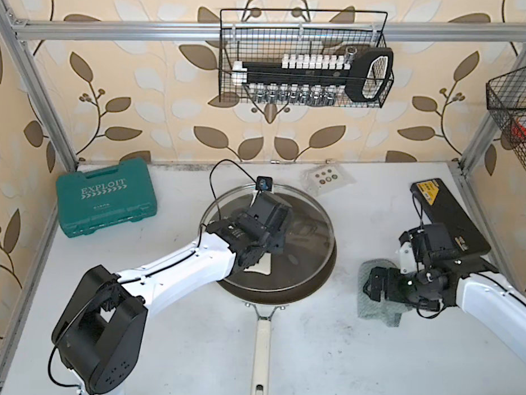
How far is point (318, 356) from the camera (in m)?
0.88
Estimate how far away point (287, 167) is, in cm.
122.6
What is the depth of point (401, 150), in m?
1.23
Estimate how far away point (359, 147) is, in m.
1.22
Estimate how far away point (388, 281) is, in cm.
79.5
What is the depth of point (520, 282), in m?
1.04
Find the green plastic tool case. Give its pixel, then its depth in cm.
(94, 198), 108.5 cm
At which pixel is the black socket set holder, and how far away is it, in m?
(365, 74), 0.851 m
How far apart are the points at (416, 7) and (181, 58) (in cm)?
54.3
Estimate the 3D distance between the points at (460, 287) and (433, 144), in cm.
71.6
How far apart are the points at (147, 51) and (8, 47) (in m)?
0.31
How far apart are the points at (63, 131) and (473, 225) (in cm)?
113.6
